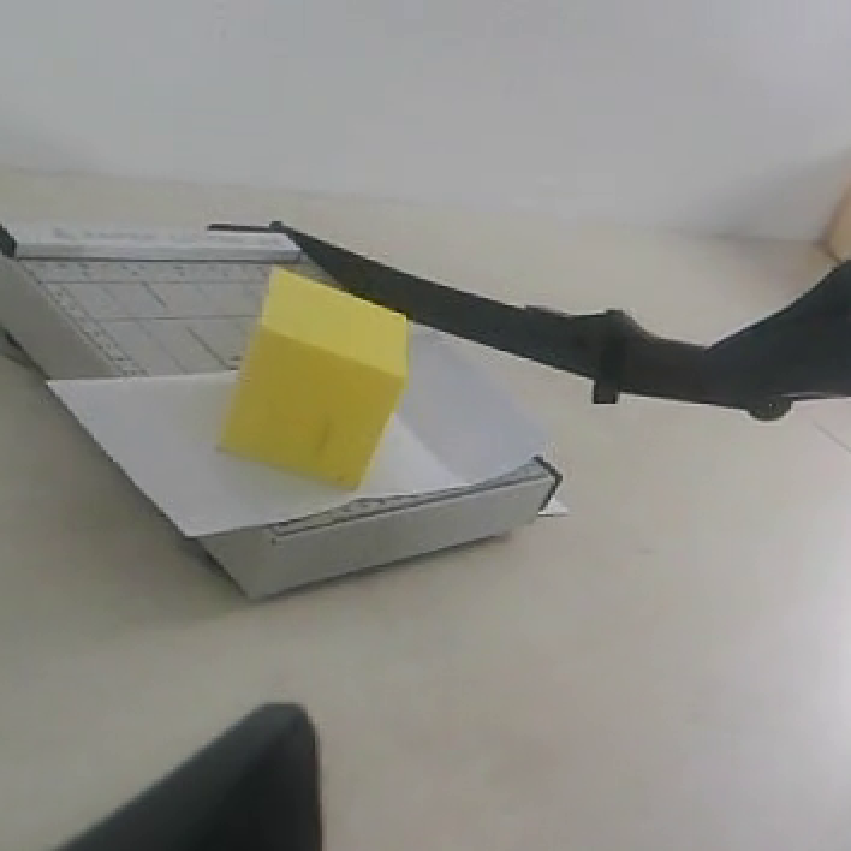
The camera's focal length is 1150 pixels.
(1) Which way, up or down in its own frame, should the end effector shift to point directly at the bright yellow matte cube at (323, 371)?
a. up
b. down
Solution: b
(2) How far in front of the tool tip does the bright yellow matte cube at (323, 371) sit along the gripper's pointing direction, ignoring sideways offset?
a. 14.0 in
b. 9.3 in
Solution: a
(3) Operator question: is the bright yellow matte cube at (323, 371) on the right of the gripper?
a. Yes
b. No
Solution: b
